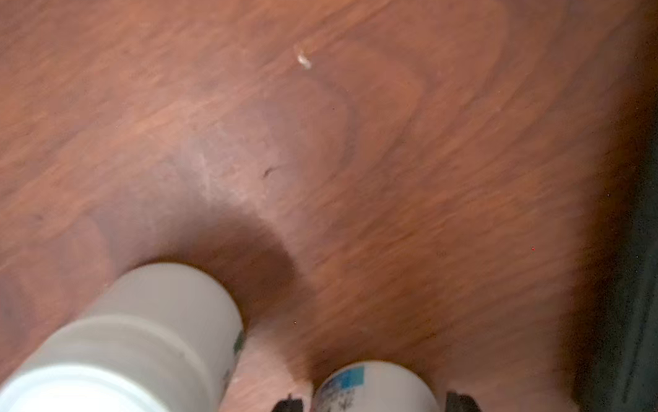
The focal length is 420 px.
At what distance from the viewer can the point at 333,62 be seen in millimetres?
82

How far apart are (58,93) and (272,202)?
46 mm

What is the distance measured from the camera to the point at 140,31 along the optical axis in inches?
3.31

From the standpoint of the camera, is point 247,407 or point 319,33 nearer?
point 319,33

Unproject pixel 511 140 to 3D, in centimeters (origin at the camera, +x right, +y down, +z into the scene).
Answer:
(3.8, -1.3, 8.3)

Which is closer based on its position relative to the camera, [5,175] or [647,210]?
[647,210]

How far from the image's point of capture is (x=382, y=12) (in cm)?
7.8

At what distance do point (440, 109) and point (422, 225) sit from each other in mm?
24

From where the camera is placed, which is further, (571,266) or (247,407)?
(247,407)

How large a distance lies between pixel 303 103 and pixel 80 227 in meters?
0.06

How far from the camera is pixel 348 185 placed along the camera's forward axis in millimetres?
90

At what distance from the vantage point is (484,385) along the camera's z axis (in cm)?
10.2

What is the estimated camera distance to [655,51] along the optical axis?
75 mm

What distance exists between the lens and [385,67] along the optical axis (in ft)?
0.27

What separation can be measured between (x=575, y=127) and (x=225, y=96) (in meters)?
0.07

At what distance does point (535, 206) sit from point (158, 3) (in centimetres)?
8.5

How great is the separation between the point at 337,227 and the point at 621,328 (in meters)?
0.06

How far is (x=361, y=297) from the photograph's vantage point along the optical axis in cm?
9.8

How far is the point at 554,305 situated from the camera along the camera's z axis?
0.306 feet

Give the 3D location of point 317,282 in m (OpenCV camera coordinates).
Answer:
(-0.002, 0.016, 0.097)

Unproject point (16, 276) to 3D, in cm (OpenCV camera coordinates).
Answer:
(-7.0, 1.5, 10.4)
